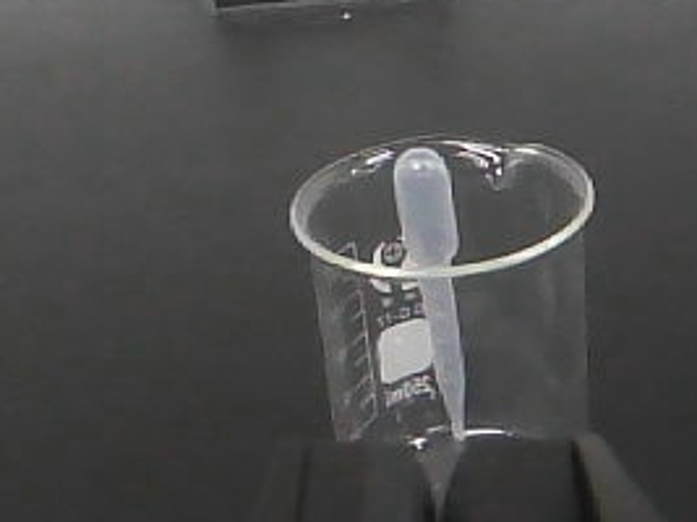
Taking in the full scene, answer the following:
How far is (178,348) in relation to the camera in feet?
1.458

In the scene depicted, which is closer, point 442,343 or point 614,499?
point 614,499

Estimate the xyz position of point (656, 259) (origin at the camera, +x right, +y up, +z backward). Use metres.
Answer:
(0.110, 0.000, -0.455)

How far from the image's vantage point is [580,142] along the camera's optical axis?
55.3 cm

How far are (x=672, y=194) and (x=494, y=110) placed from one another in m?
0.121

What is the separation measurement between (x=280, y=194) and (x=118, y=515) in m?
0.203

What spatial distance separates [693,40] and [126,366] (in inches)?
14.04

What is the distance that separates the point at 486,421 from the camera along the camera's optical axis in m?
0.310

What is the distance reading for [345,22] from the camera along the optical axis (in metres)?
0.739

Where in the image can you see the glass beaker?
(439, 306)

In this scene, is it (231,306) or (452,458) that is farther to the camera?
(231,306)

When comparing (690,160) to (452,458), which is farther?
(690,160)

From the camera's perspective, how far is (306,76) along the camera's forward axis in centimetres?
66.5

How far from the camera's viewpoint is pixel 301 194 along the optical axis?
12.96 inches

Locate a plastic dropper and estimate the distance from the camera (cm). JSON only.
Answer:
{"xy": [432, 246], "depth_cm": 35.0}

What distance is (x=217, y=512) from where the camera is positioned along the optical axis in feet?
1.194

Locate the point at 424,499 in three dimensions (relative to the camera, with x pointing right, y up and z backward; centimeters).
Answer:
(0.6, -1.9, -10.3)

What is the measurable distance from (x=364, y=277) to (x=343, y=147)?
0.294m

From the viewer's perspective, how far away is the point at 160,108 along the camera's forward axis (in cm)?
64.8
